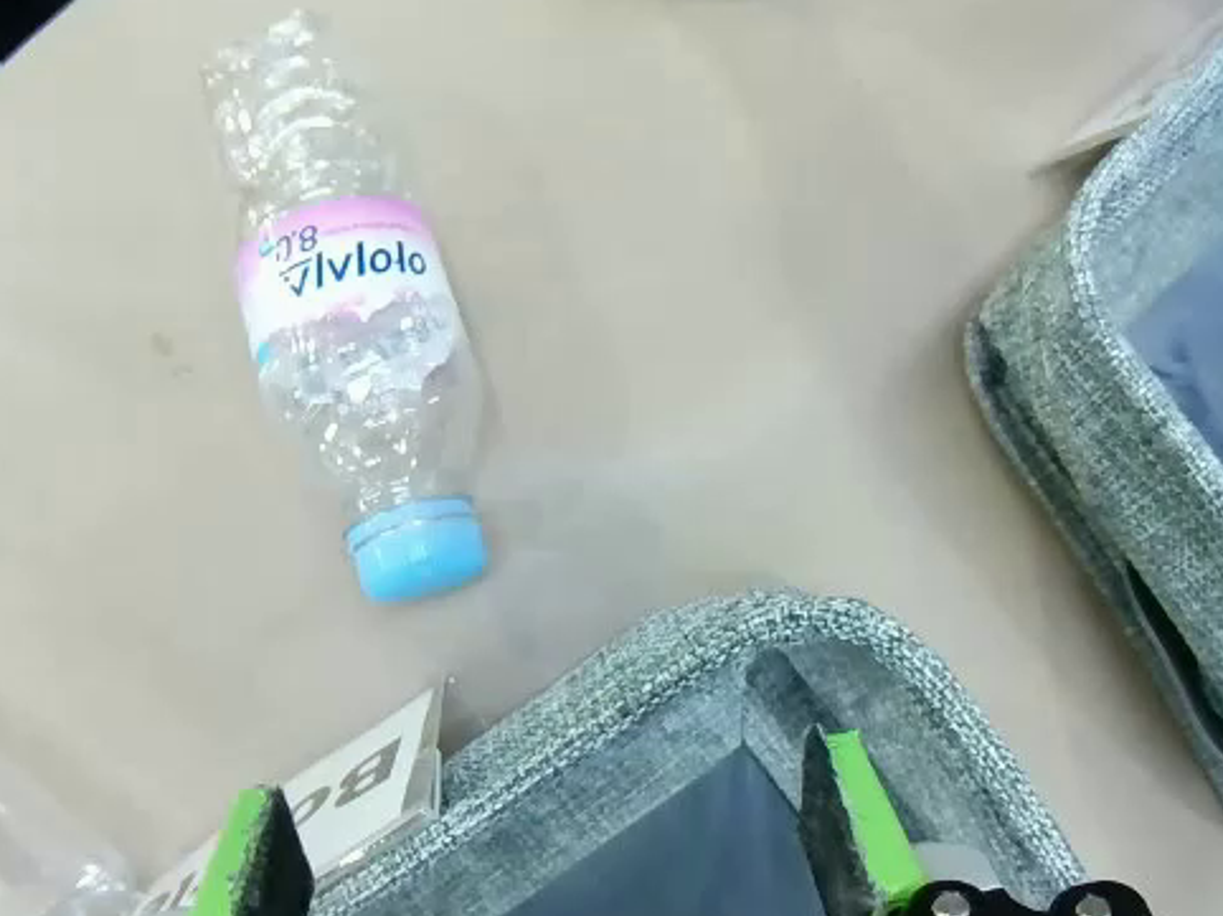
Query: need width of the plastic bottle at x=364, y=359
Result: Something like 53 millimeters.
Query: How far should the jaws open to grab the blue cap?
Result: I'd say 22 millimeters.
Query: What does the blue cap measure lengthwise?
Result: 32 millimeters, roughly.
